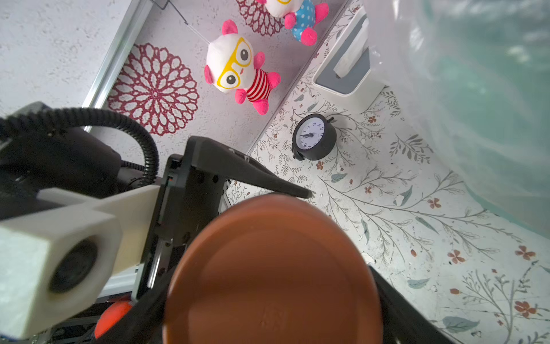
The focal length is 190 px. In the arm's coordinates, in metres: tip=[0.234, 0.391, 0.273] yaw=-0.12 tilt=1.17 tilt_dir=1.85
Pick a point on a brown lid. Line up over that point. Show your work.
Brown lid: pixel (272, 280)
Where the gripper would land: (274, 278)
Gap right in the picture ≈ 0.019 m
Gap up in the picture ≈ -0.003 m
Picture right, in the arm's axes = (cos(yaw), sin(yaw)) = (cos(-0.12), sin(-0.12)) = (0.993, -0.120)
Picture up, in the arm's axes = (-sin(yaw), cos(yaw)) = (0.120, 0.993)
Move = gap right × picture right + gap up × picture up = 0.019 × (0.993, -0.120) + (-0.003) × (0.120, 0.993) = (0.019, -0.005) m
Goal = tip + move = (0.234, 0.391) + (0.019, -0.005) = (0.253, 0.386) m
Distance to move = √(0.019² + (-0.005)²) = 0.01965 m
Already lined up (within 0.02 m)? 0.01965 < 0.02, so yes
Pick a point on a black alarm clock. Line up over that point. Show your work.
Black alarm clock: pixel (314, 138)
Where the gripper would land: (274, 278)
Gap right in the picture ≈ -0.075 m, ignoring height (the point only appears right of the landing spot because of the viewpoint)
Gap up in the picture ≈ 0.254 m
Picture right, in the arm's axes = (cos(yaw), sin(yaw)) = (cos(-0.12), sin(-0.12)) = (0.993, -0.120)
Picture up, in the arm's axes = (-sin(yaw), cos(yaw)) = (0.120, 0.993)
Move = gap right × picture right + gap up × picture up = -0.075 × (0.993, -0.120) + 0.254 × (0.120, 0.993) = (-0.044, 0.261) m
Goal = tip + move = (0.234, 0.391) + (-0.044, 0.261) = (0.190, 0.652) m
Distance to move = √((-0.044)² + 0.261²) = 0.265 m
Already lined up (within 0.02 m)? 0.265 ≥ 0.02, so no
